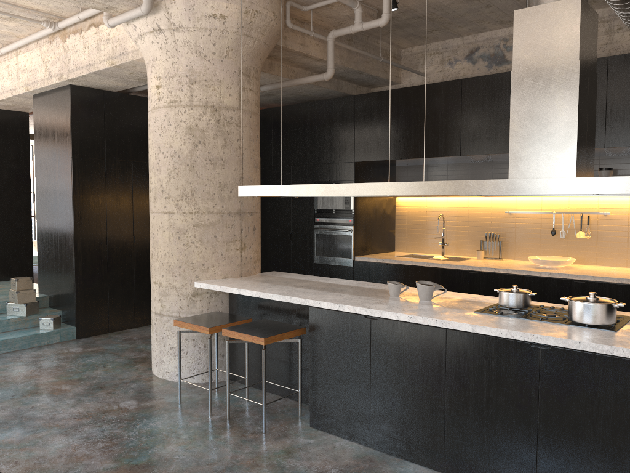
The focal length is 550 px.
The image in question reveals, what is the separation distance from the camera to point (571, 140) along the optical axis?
303cm

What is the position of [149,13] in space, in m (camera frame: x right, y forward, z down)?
(-1.43, 4.69, -1.91)

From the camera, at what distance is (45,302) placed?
6.94 meters

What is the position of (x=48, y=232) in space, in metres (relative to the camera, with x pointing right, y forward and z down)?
(-3.36, 6.89, -0.05)

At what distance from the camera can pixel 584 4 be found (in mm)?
3037

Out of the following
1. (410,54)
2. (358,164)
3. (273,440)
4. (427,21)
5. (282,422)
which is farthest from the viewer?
(410,54)

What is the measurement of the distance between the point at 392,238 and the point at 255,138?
3208 mm

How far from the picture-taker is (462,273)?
6.13 metres

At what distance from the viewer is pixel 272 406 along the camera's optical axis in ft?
14.5

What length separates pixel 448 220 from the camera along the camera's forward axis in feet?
24.0

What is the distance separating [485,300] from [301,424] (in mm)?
1633

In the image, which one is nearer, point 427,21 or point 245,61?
point 245,61

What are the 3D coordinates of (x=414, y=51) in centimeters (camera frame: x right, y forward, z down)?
(138, 752, -255)

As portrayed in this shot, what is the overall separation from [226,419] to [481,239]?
4236 millimetres

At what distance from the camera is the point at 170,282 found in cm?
500

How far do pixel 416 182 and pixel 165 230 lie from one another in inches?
97.8

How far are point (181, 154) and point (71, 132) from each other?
2.31 metres

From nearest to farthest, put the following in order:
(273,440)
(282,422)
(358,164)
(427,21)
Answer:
1. (273,440)
2. (282,422)
3. (427,21)
4. (358,164)

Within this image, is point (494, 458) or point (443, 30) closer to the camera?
point (494, 458)

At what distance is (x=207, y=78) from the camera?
15.9 ft

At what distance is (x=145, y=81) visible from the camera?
6218 millimetres

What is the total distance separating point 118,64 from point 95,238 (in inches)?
88.9

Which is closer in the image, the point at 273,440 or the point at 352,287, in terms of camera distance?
the point at 273,440
